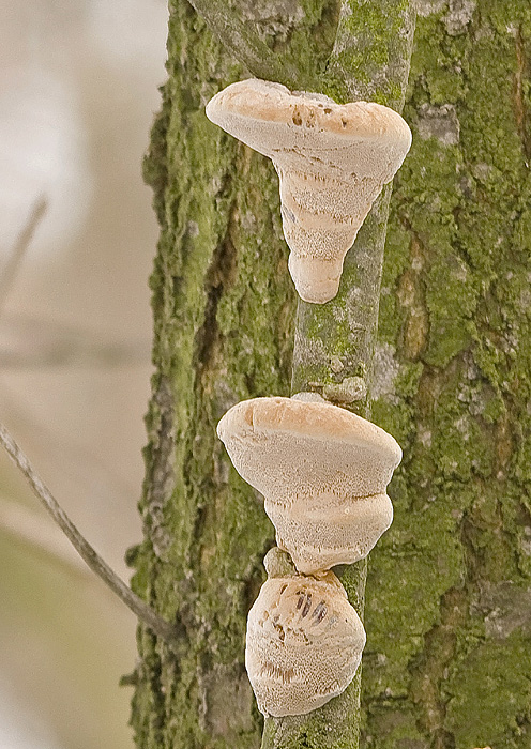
distance camera to the cream-colored fungus cap located at <316, 168>: 450 millimeters.
farthest of the spot at pixel <363, 49> and the spot at pixel <466, 5>: The spot at pixel <466, 5>.
depth to the spot at pixel <466, 513>: 653 millimeters.
estimated 3D distance, the spot at pixel <466, 5> to the cream-colored fungus cap located at <316, 168>: 235 millimeters.
distance from the spot at pixel <465, 291> to the spot at pixel <466, 513>: 109 millimeters.
